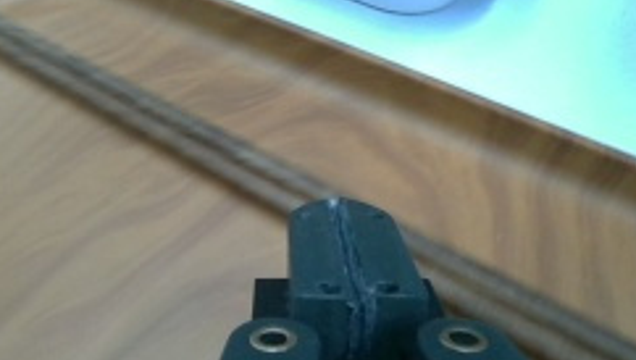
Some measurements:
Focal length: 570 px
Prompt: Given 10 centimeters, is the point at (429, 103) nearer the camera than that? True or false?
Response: False.

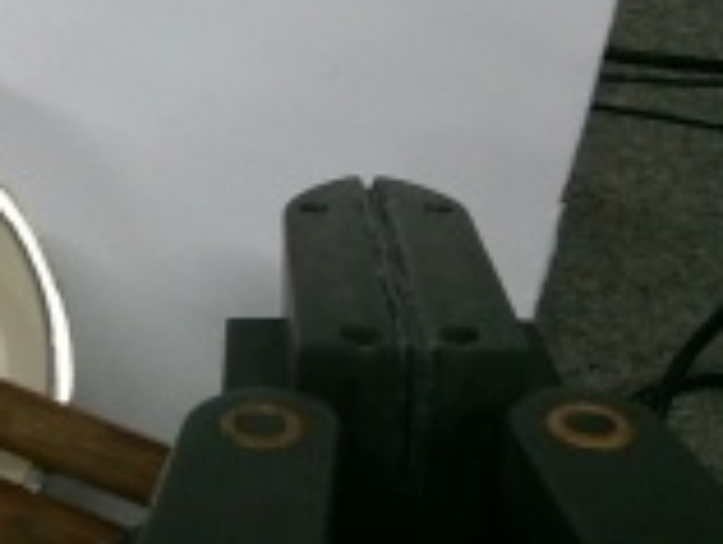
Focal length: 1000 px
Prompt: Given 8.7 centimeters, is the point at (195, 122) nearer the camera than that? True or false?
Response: False.

